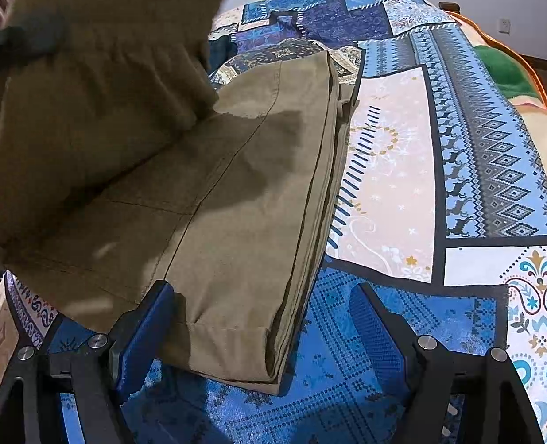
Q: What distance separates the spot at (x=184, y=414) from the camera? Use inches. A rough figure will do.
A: 3 in
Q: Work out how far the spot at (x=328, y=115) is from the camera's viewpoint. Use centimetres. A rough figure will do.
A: 21 cm
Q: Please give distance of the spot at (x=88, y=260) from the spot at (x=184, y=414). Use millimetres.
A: 90 mm
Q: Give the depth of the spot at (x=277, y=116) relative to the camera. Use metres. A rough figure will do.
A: 0.21 m
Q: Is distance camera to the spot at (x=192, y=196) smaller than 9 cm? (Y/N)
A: N
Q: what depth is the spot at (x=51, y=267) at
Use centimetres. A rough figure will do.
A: 11 cm
